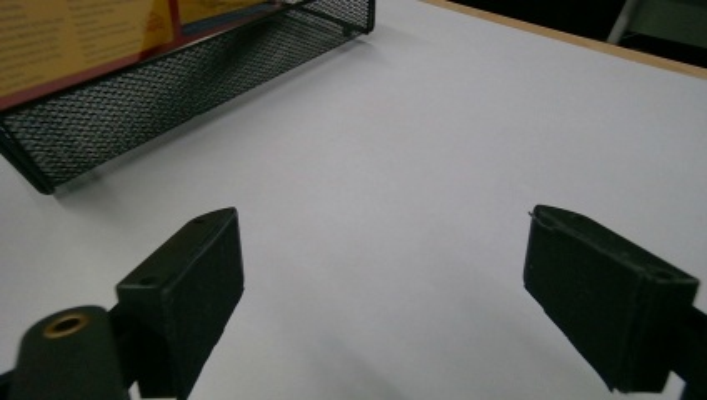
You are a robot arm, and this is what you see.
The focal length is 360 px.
1. Between the spot at pixel (315, 127) and the spot at pixel (262, 325), what's closest to the camera?
spot at pixel (262, 325)
2. Compute the depth difference, the spot at pixel (462, 257) minus the spot at pixel (386, 372). I need it in cm. Number only.
3.8
3. Tell me how far it is between the spot at pixel (262, 325) and the spot at pixel (49, 142). I need it in cm. Number only.
16.5
4. How far does the camera sit from the spot at pixel (479, 89)? I need it in cm. Number only.
30.1
5. Need the closer of the spot at pixel (49, 142) and the spot at pixel (504, 287) to the camera.
spot at pixel (504, 287)
6. Please give distance of the spot at pixel (479, 89) from the spot at pixel (315, 127). I need it in cm. Number only.
14.2
